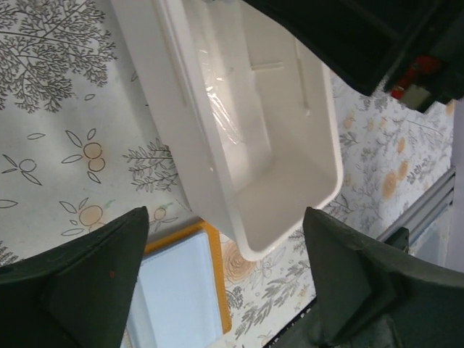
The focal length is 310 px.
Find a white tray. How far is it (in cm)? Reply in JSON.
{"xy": [259, 170], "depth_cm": 24.4}
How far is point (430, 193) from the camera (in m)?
0.516
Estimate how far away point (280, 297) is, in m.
0.304
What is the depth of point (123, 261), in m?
0.112
